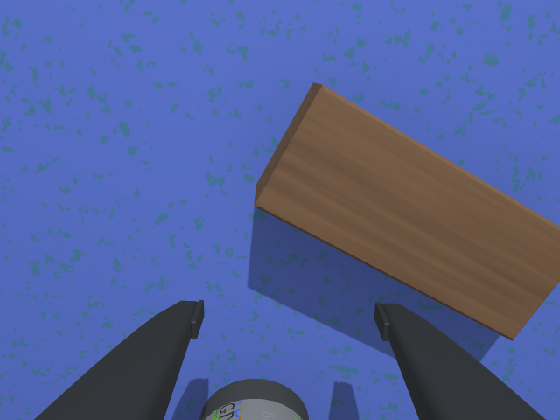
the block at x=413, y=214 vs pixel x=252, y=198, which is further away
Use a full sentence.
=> Of the block at x=413, y=214 and pixel x=252, y=198, the more distant from the viewpoint is pixel x=252, y=198.
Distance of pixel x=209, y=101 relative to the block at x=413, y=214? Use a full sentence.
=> The block at x=413, y=214 and pixel x=209, y=101 sit about 9.6 cm from each other.
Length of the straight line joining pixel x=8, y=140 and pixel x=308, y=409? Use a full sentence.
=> A straight line from pixel x=8, y=140 to pixel x=308, y=409 would be 19.4 cm long.
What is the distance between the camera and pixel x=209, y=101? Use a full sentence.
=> The picture puts pixel x=209, y=101 at a depth of 19.0 cm.
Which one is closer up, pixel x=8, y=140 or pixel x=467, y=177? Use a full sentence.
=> Of pixel x=8, y=140 and pixel x=467, y=177, the camera is closer to pixel x=467, y=177.
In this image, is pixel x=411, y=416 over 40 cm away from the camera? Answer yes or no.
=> no
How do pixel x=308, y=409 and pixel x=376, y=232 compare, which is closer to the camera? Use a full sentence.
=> In the depth comparison of pixel x=308, y=409 and pixel x=376, y=232, the closer one is pixel x=376, y=232.
